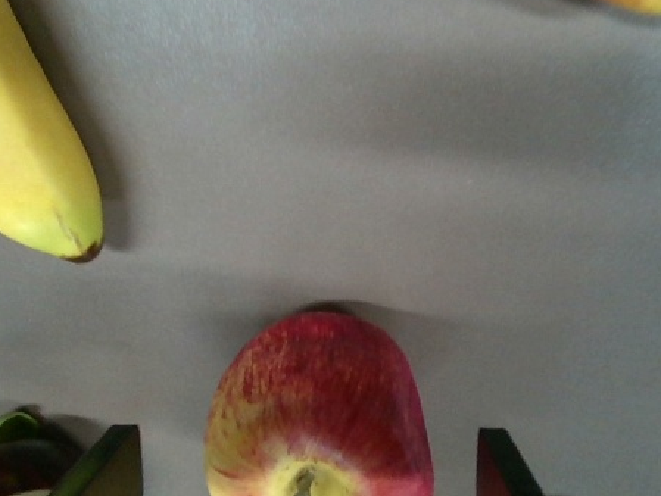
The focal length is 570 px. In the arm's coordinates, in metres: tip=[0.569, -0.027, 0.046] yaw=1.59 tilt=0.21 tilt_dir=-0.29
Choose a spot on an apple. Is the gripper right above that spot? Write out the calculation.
Apple: at (318, 440)
Going straight down, the gripper lands at: (309, 458)
Gap right in the picture ≈ 0.004 m
Gap up in the picture ≈ 0.015 m
Picture right, in the arm's axes = (cos(yaw), sin(yaw)) = (cos(1.59), sin(1.59)) = (-0.019, 1.000)
Picture up, in the arm's axes = (-sin(yaw), cos(yaw)) = (-1.000, -0.019)
Move = gap right * picture right + gap up * picture up = 0.004 * (-0.019, 1.000) + 0.015 * (-1.000, -0.019) = (-0.015, 0.004) m
Goal = tip + move = (0.569, -0.027) + (-0.015, 0.004) = (0.554, -0.023) m
Length of the move = sqrt((-0.015)^2 + 0.004^2) = 0.016 m
Lined up (within 0.02 m)? 0.016 < 0.02, so yes
